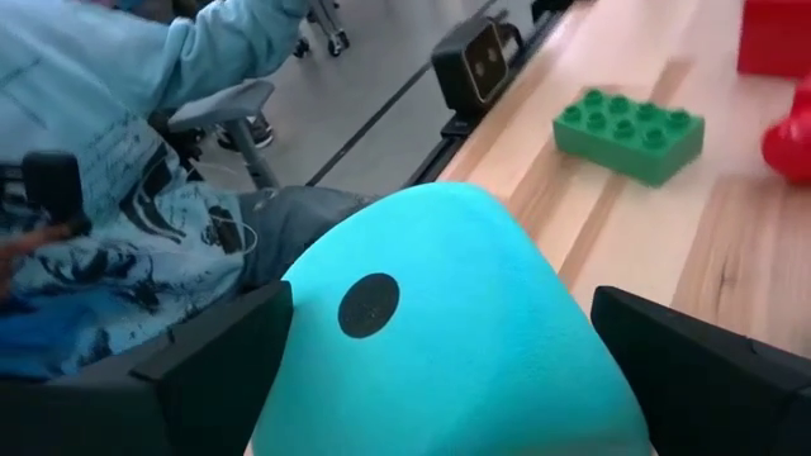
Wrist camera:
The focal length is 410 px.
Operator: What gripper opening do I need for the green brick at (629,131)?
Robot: Around 1.6 in, I'd say.
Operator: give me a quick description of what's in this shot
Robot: A turquoise object with a black dot sits between two dark gripper fingers over a striped wooden table with a green toy brick and some red objects, while a person in a light blue top sits off to the left.
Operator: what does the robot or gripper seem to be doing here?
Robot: It looks like it's grasping or handling a turquoise object at a wooden table.
